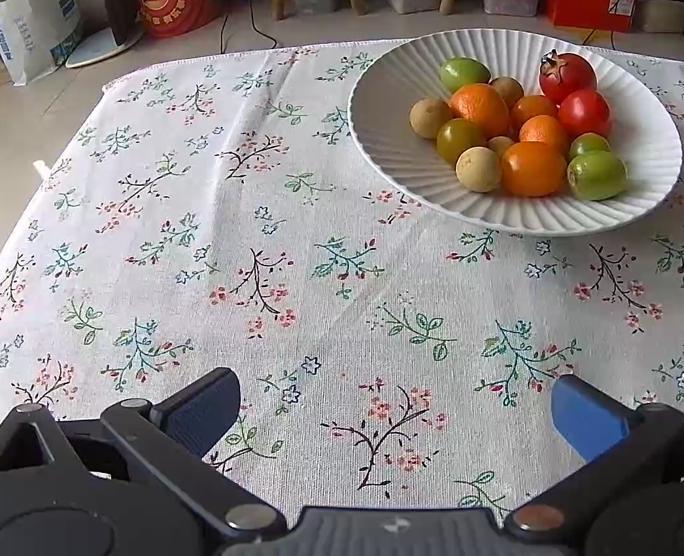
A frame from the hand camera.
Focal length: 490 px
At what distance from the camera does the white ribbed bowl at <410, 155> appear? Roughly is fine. 27 cm
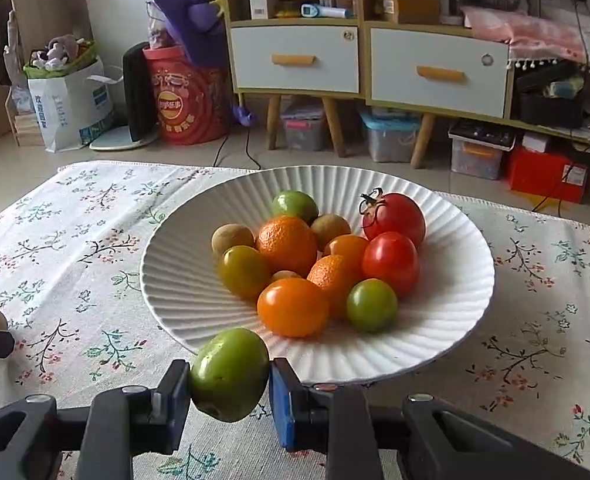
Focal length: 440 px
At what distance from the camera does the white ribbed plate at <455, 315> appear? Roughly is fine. 21 cm
